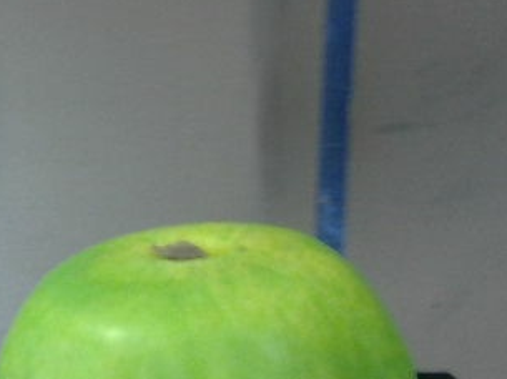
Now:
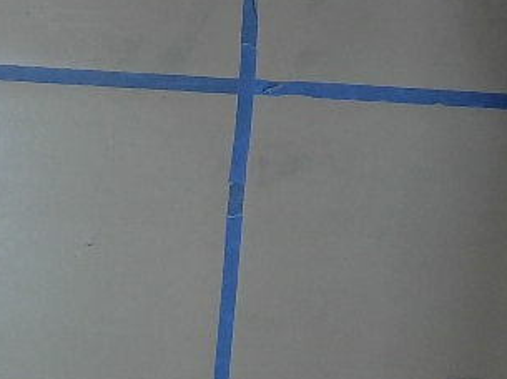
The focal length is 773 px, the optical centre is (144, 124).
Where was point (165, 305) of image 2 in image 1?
out of view
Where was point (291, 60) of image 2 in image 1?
out of view
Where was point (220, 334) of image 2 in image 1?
out of view
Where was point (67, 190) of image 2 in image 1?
out of view
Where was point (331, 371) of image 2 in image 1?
out of view
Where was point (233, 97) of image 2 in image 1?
out of view
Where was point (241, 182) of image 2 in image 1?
out of view
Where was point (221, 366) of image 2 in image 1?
out of view
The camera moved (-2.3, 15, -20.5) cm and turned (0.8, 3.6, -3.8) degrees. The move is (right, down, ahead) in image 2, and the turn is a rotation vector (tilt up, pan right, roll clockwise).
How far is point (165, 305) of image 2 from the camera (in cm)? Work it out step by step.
Same point in image 1: out of view, so can't triangulate
Depth by eye ≈ 51.0 cm
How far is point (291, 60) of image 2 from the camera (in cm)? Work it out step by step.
Same point in image 1: out of view, so can't triangulate
Depth by eye ≈ 48.5 cm
